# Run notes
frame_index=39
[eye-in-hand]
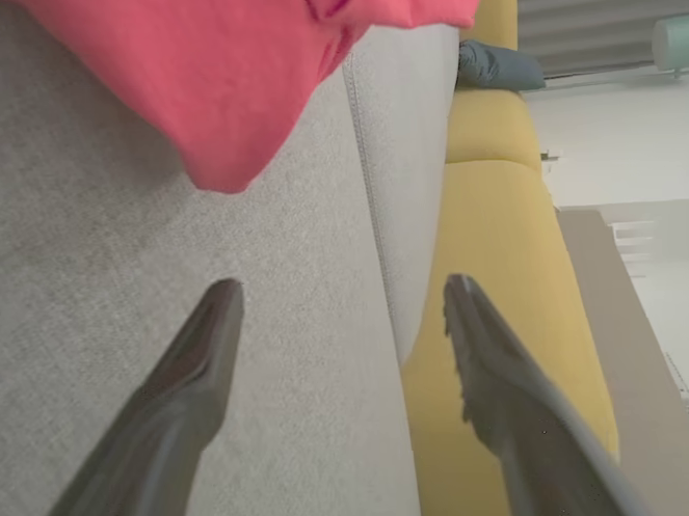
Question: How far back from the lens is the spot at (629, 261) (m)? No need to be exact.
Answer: roughly 2.0 m

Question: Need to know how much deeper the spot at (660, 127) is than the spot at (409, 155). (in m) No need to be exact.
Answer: roughly 1.7 m

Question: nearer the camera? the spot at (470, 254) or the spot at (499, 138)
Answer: the spot at (470, 254)

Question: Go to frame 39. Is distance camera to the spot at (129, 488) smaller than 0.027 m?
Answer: no

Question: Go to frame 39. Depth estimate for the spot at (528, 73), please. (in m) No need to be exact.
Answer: roughly 2.4 m

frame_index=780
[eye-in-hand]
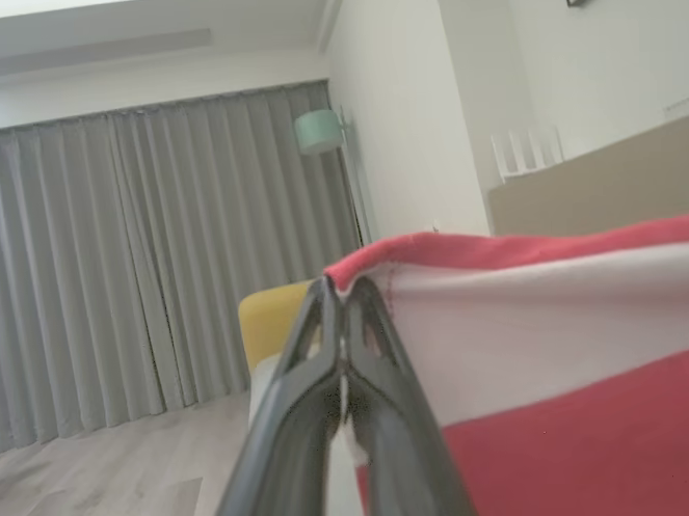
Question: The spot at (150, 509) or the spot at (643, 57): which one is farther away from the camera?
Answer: the spot at (150, 509)

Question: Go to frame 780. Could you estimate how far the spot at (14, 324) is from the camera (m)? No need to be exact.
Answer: roughly 3.3 m

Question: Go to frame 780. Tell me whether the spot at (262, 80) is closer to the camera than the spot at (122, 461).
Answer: no

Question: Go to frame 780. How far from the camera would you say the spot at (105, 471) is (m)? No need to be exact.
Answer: roughly 2.4 m

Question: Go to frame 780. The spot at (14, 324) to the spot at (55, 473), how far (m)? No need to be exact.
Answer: roughly 1.2 m

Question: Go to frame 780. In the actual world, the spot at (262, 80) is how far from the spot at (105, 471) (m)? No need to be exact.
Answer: roughly 2.7 m

